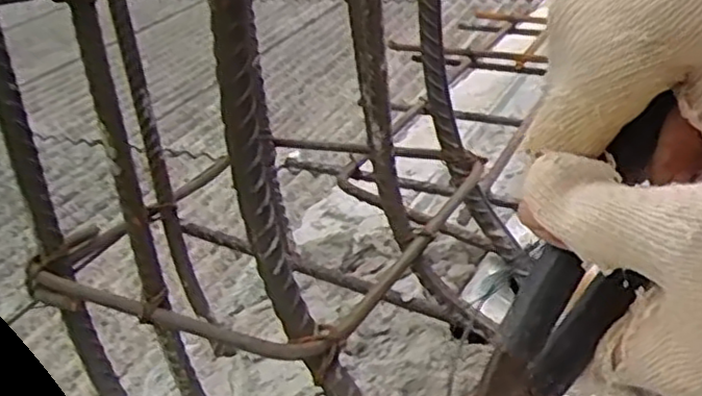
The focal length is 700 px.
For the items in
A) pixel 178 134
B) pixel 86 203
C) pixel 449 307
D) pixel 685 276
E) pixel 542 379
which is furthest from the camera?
pixel 178 134

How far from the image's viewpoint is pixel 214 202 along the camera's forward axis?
2.127 m

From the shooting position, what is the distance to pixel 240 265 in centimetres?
175.8

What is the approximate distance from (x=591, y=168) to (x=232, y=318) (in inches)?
11.65

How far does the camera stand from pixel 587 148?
0.855 ft

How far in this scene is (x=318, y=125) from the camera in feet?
7.962

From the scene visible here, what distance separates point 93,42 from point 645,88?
0.691 feet

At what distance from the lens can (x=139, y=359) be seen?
59.63 inches

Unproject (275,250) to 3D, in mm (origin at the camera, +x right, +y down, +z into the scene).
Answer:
(-31, 21, 286)

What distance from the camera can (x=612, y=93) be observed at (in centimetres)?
24.6

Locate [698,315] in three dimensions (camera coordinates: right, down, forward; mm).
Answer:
(113, 38, 229)

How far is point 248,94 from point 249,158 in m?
0.026

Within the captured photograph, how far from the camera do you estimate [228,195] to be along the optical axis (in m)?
2.141

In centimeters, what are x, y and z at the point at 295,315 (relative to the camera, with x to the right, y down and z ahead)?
(-2.3, 4.8, 29.1)

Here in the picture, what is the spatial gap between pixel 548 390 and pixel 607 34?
14.0 cm

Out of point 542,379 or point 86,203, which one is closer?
point 542,379

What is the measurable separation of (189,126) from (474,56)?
207.4cm

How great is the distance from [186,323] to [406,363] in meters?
0.120

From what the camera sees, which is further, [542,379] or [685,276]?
[542,379]

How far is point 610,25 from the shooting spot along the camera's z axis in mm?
243

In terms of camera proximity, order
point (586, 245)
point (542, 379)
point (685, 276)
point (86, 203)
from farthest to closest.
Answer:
point (86, 203)
point (542, 379)
point (586, 245)
point (685, 276)

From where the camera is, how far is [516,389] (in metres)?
0.277

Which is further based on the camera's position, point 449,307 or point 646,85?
point 449,307
